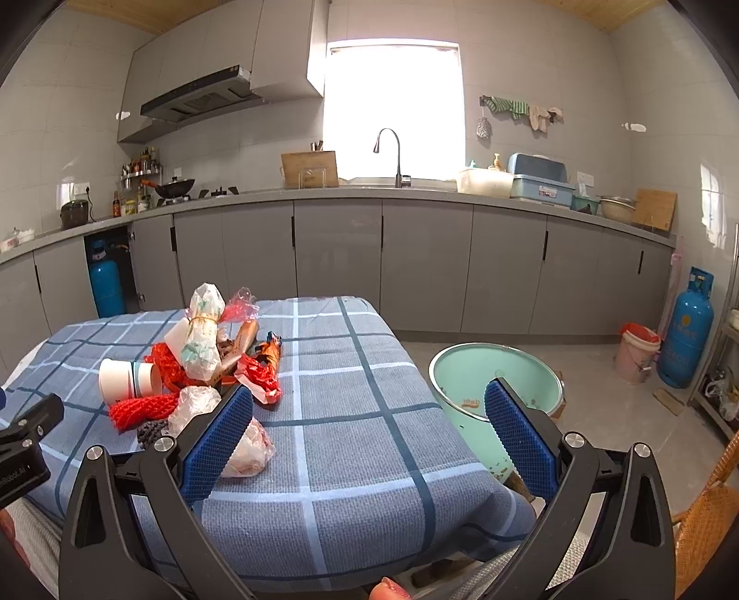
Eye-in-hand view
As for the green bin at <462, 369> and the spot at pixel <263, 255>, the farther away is the spot at pixel <263, 255>.
